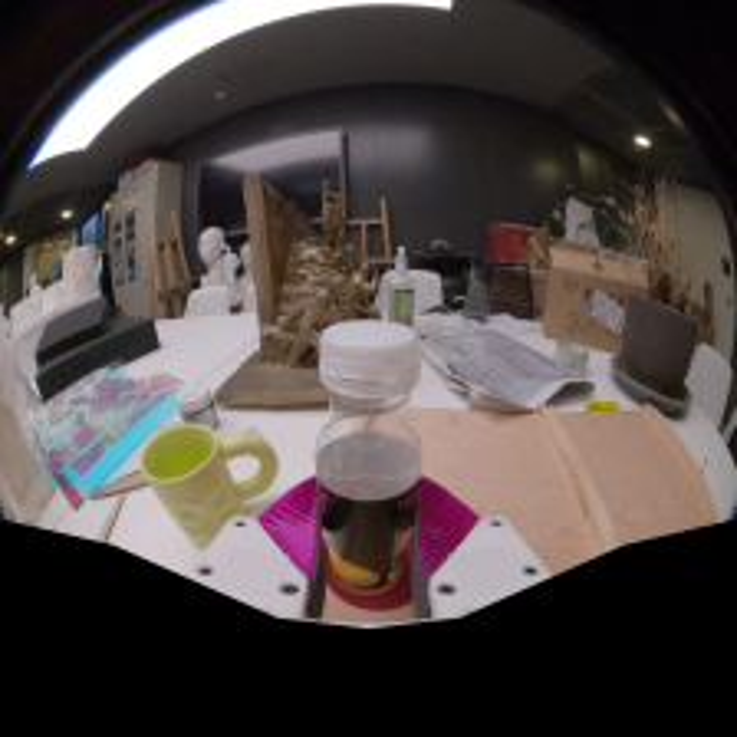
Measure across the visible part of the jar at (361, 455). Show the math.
Actual span: about 3.8 cm
Endpoints: (317, 455), (419, 455)
Span in pixels = 419 - 317 = 102 px
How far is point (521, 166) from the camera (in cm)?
177.6
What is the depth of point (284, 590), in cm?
6.0
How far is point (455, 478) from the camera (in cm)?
28.6
